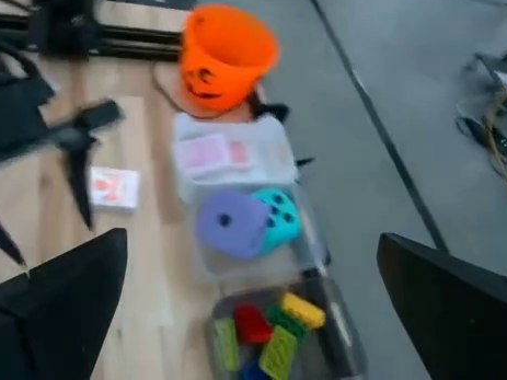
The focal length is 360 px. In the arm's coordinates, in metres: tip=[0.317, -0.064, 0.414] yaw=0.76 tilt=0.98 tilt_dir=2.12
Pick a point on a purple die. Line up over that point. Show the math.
Purple die: pixel (230, 225)
Where the gripper would land: (129, 377)
Offset right in the picture ≈ 0.093 m
Offset up in the picture ≈ 0.165 m
Picture right, in the arm's axes = (cos(yaw), sin(yaw)) = (cos(0.76), sin(0.76)) = (0.725, 0.689)
Picture up, in the arm's axes = (-sin(yaw), cos(yaw)) = (-0.689, 0.725)
Move = offset right · picture right + offset up · picture up = 0.093 · (0.725, 0.689) + 0.165 · (-0.689, 0.725) = (-0.046, 0.184) m
Target = tip + move = (0.317, -0.064) + (-0.046, 0.184) = (0.271, 0.120) m
Length of the move = √((-0.046)² + 0.184²) = 0.190 m
Lined up before the move (within 0.02 m)? 0.190 ≥ 0.02, so no
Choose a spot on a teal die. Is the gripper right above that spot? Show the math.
Teal die: pixel (278, 218)
Where the gripper would land: (129, 377)
Offset right in the picture ≈ 0.184 m
Offset up in the picture ≈ 0.210 m
Picture right, in the arm's axes = (cos(yaw), sin(yaw)) = (cos(0.76), sin(0.76)) = (0.725, 0.689)
Picture up, in the arm's axes = (-sin(yaw), cos(yaw)) = (-0.689, 0.725)
Move = offset right · picture right + offset up · picture up = 0.184 · (0.725, 0.689) + 0.210 · (-0.689, 0.725) = (-0.011, 0.279) m
Target = tip + move = (0.317, -0.064) + (-0.011, 0.279) = (0.306, 0.215) m
Length of the move = √((-0.011)² + 0.279²) = 0.279 m
Lined up (within 0.02 m)? 0.279 ≥ 0.02, so no
